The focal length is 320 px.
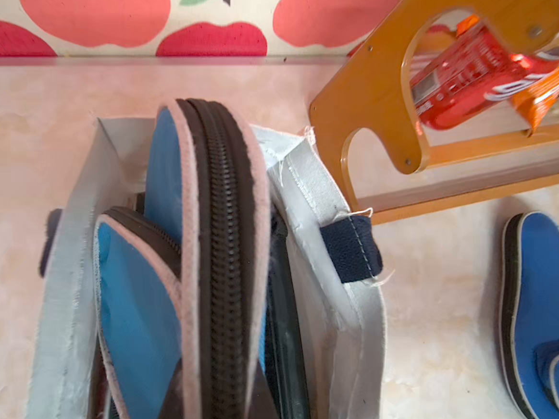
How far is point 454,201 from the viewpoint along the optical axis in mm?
564

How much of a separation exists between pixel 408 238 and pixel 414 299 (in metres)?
0.08

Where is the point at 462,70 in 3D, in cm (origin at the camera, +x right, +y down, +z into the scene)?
(15.4, -11.5, 31.9)

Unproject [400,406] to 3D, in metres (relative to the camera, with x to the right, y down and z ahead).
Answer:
(0.149, 0.241, 0.487)

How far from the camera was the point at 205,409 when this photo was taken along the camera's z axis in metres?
0.06

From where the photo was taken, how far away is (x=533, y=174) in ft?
2.08

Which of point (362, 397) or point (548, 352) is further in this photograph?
point (548, 352)

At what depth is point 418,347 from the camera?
0.51 m

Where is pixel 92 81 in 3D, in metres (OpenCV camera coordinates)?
(-0.271, -0.175, 0.413)

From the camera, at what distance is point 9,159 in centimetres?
35.5

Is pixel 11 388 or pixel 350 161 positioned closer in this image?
pixel 11 388

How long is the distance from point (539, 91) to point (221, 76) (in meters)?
0.37

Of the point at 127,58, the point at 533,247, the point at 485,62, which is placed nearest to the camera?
the point at 485,62

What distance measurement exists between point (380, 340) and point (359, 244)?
59 mm

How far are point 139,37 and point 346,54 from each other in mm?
365

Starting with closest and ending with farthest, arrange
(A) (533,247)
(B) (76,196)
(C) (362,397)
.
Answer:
(B) (76,196), (C) (362,397), (A) (533,247)

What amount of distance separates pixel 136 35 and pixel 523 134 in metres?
0.50

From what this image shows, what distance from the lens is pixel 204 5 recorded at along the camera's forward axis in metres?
0.41

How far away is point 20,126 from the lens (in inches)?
14.43

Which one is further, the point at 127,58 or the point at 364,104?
the point at 127,58

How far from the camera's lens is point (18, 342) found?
0.33 meters

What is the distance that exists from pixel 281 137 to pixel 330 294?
112 mm

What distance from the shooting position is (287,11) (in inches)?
18.52
